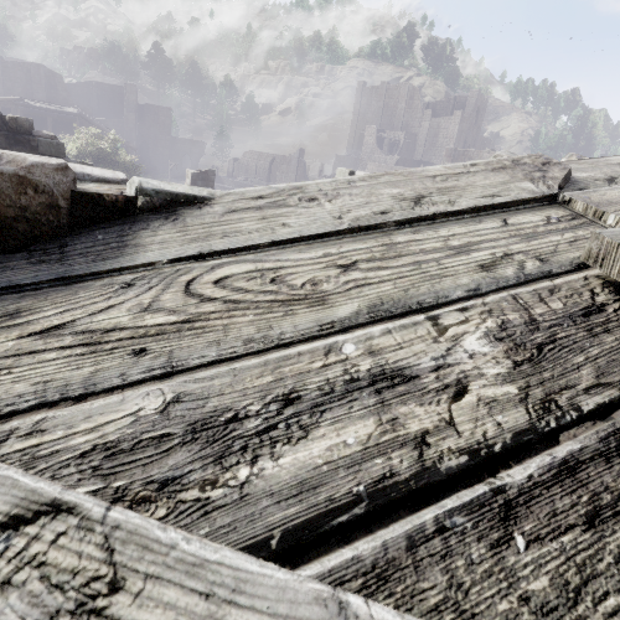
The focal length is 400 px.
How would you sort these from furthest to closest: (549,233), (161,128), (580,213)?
1. (161,128)
2. (580,213)
3. (549,233)

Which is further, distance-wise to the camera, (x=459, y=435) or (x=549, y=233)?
(x=549, y=233)

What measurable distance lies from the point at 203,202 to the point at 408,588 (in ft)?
5.77

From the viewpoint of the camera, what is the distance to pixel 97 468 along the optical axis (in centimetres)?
98

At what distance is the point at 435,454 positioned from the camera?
3.45ft

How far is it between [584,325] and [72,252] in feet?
6.69

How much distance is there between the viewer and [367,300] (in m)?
1.53

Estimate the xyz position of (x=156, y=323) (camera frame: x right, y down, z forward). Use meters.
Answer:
(-0.52, 0.04, 1.37)

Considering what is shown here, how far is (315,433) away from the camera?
108 centimetres

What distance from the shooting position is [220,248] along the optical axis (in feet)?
5.60

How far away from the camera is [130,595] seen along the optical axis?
68 cm

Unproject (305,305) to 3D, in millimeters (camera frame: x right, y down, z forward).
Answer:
(-15, -21, 1485)

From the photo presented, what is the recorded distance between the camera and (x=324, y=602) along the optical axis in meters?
0.67

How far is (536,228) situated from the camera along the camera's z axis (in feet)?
6.89

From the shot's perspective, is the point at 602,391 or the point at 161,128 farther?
the point at 161,128

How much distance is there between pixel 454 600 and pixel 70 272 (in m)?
1.57

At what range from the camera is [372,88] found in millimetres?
67905

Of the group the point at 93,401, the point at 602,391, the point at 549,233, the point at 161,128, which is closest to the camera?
the point at 93,401

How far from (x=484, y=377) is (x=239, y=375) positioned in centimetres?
76

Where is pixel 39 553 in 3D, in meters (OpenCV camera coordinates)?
(-0.47, 0.42, 0.72)

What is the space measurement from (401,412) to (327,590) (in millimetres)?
543

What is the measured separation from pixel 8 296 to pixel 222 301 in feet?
2.47
